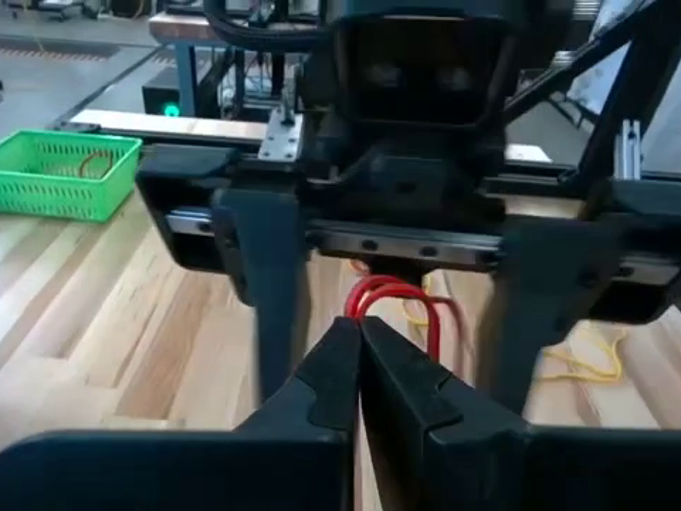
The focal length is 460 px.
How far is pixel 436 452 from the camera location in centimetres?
5.6

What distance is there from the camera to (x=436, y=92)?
0.137 m

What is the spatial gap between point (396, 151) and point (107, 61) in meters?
4.520

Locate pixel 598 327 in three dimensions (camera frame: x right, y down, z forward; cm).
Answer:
(23.3, 6.5, 42.5)

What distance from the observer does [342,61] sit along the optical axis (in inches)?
5.13

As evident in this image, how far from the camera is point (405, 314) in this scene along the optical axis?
41.5cm

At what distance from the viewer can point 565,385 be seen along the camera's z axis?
0.367 metres

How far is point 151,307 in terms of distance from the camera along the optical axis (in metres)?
0.391

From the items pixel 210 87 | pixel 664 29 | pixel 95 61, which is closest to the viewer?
pixel 664 29

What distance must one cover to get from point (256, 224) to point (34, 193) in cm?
44.0

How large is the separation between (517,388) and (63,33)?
18.547 feet

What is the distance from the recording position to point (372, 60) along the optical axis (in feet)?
0.423

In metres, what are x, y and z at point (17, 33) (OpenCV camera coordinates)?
(-3.128, -2.151, 4.278)

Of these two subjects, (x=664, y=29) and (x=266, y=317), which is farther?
(x=664, y=29)

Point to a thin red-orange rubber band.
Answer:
(392, 301)

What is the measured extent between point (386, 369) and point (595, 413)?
1.113 ft

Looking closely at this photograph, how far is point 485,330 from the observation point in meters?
0.135

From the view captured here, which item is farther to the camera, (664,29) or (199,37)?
(199,37)
